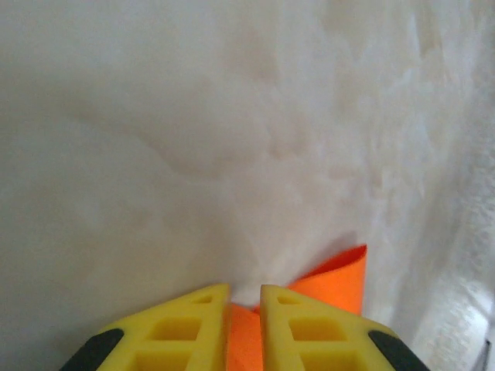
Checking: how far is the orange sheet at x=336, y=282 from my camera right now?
12.7 cm

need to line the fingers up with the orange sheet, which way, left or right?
right

